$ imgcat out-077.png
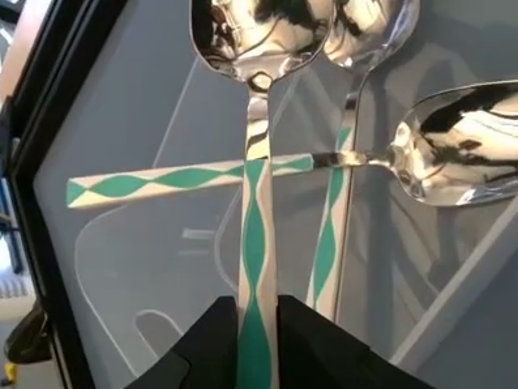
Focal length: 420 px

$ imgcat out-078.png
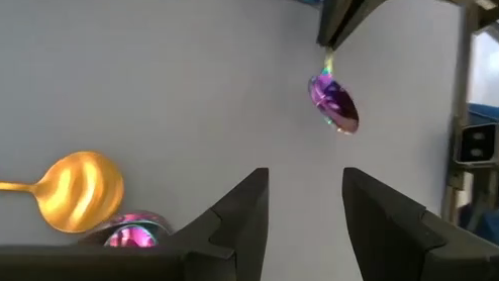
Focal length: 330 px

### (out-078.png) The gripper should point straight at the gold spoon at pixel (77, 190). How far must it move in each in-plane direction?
130 mm left, then 50 mm down

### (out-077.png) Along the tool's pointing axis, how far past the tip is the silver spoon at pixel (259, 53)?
35 mm

